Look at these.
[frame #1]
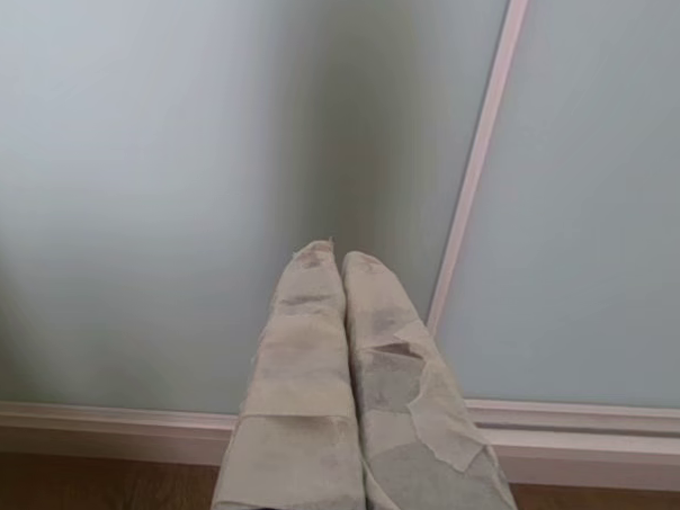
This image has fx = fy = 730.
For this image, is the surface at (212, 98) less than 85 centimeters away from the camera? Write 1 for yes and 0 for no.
1
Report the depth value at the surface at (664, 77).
54.8 centimeters
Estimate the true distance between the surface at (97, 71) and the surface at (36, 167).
10.7 centimeters
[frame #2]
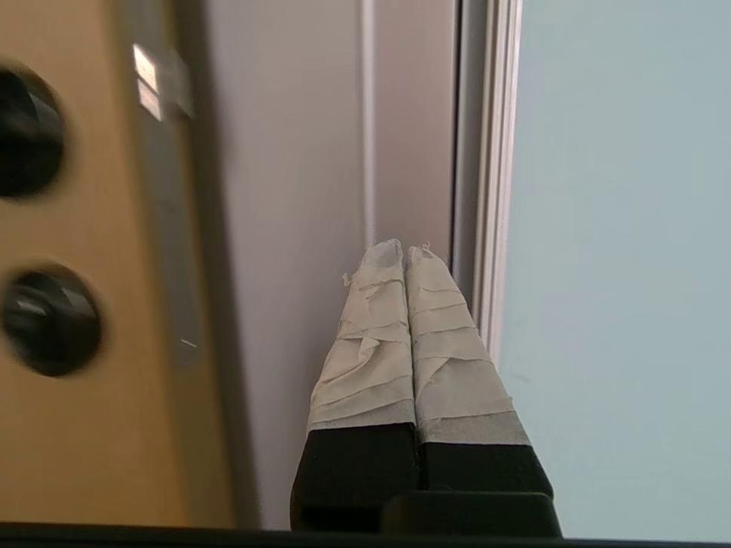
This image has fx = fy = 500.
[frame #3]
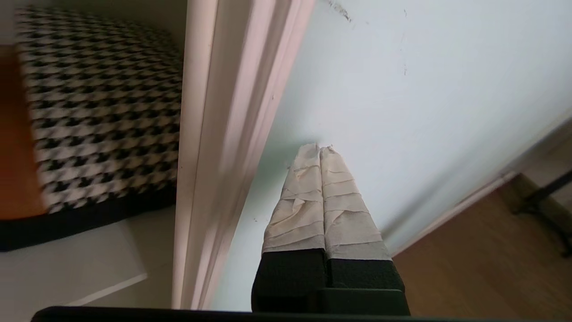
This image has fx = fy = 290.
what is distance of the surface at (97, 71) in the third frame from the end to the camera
52.4 centimeters
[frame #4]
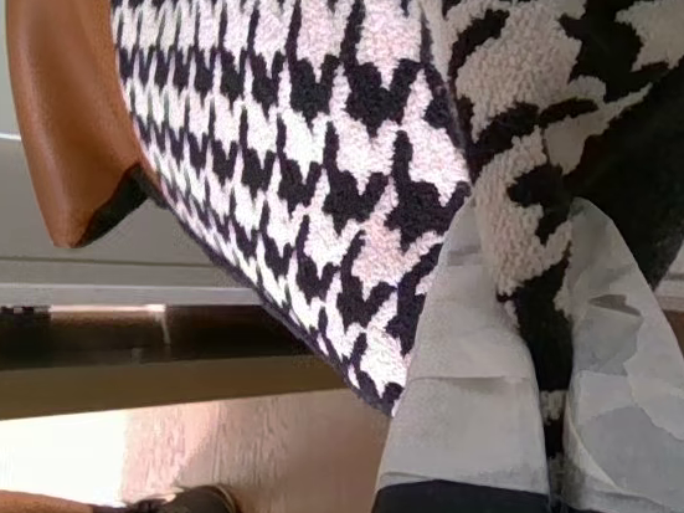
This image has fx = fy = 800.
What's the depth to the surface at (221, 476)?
155.6 centimeters
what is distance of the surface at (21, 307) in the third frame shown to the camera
29.9 centimeters
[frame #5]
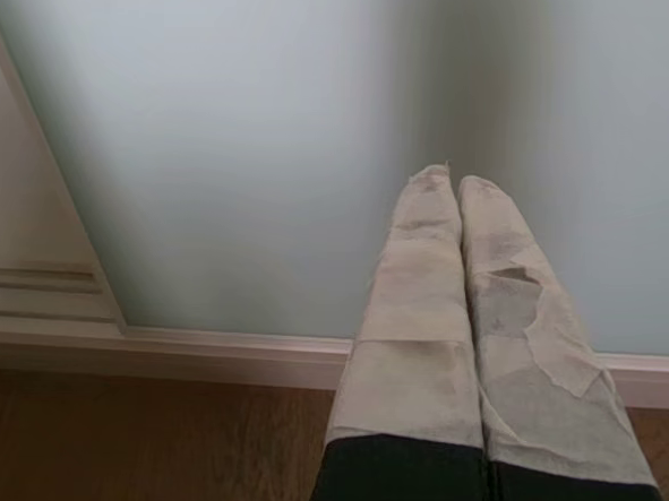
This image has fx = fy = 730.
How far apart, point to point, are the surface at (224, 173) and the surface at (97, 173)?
11.6 centimeters
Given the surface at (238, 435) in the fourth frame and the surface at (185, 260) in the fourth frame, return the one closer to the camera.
The surface at (185, 260) in the fourth frame
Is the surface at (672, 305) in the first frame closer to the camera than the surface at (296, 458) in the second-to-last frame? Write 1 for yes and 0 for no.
1
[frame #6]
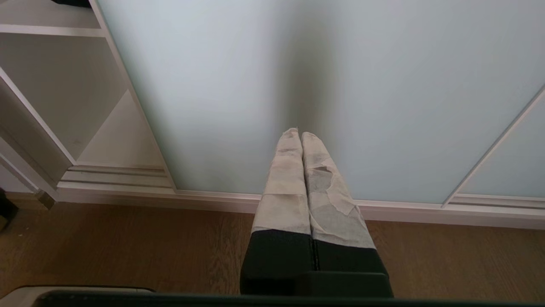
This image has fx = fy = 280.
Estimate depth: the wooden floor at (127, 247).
79.8 centimeters
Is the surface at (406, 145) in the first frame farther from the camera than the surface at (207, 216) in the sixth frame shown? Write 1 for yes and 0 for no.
0
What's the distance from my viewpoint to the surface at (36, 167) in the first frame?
57.8 centimeters
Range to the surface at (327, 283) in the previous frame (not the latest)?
76.8 centimeters
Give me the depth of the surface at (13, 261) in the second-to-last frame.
93.8 centimeters
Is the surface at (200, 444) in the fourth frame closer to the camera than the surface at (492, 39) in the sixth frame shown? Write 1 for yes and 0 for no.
0
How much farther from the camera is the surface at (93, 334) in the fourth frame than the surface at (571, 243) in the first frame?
20.6 centimeters
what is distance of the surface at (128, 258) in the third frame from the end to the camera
67.9 centimeters
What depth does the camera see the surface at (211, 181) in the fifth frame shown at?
67.2 centimeters
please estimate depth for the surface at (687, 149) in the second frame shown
29.7 centimeters
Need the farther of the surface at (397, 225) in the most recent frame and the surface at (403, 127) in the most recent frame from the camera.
The surface at (397, 225) in the most recent frame
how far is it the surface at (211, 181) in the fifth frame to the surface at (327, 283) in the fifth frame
17.1 centimeters
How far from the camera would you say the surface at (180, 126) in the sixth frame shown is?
64.9 centimeters
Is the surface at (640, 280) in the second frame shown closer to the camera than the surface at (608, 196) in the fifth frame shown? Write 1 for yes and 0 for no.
1
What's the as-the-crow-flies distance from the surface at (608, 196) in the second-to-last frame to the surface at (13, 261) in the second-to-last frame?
70.5 centimeters
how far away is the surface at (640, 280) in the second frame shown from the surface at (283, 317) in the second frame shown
23.2 centimeters
